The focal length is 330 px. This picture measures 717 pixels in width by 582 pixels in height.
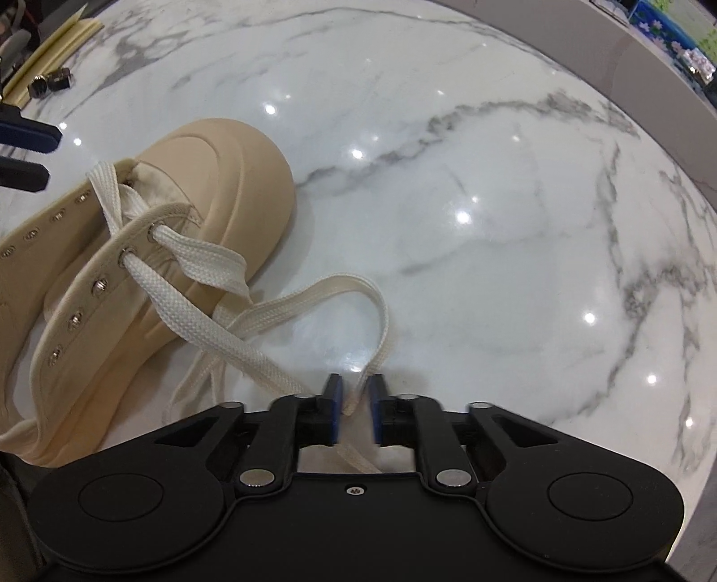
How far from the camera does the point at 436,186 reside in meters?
0.203

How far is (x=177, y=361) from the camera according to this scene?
6.76 inches

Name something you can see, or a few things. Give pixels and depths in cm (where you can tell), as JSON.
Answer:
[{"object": "white marbled table", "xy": [516, 224], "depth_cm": 19.8}, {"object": "beige shoe", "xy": [135, 278], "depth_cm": 10.8}, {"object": "white lace", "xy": [251, 314]}]

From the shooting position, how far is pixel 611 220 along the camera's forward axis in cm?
20.4

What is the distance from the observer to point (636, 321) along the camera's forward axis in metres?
0.183

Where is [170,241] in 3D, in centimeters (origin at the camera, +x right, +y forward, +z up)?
(-7.2, 11.5, 2.3)

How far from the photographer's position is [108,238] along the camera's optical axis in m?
0.138

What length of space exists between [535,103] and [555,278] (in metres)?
0.172

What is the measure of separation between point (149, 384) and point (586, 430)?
10.72 inches

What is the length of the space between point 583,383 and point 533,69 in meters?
0.301

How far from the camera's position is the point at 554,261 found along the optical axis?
0.632 ft

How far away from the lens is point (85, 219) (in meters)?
0.125

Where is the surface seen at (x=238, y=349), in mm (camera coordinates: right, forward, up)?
(-45, 123, -19)

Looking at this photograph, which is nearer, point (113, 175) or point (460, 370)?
point (113, 175)

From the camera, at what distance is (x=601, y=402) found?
17.0cm

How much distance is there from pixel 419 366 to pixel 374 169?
126mm

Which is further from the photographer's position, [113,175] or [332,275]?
[332,275]
